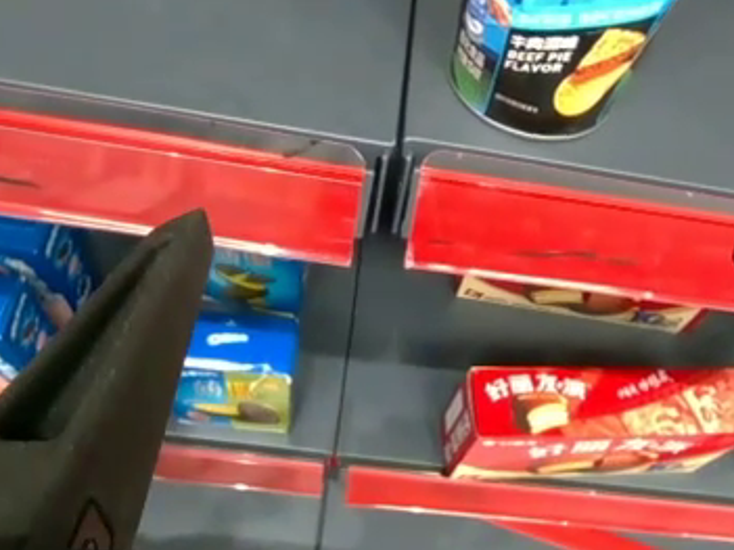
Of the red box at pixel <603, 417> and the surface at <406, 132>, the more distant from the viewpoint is the red box at pixel <603, 417>.
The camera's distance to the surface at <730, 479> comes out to 611 mm.
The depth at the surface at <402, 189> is 247 mm.
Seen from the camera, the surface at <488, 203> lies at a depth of 245 mm.
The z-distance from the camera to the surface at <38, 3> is 256 mm.
